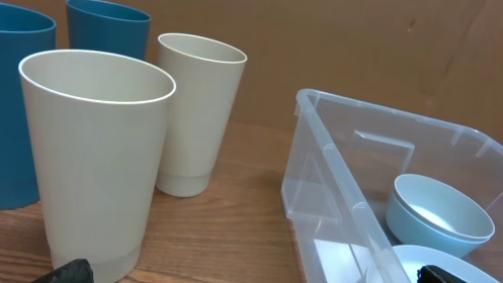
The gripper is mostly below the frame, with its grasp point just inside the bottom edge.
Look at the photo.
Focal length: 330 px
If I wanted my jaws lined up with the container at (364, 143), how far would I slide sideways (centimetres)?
14.3 centimetres right
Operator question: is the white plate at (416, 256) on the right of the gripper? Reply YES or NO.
YES
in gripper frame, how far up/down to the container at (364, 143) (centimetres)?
9.9 centimetres down
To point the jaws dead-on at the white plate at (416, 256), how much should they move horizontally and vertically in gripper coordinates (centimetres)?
16.3 centimetres right, 16.2 centimetres down
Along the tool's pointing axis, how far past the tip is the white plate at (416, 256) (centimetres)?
18.7 centimetres
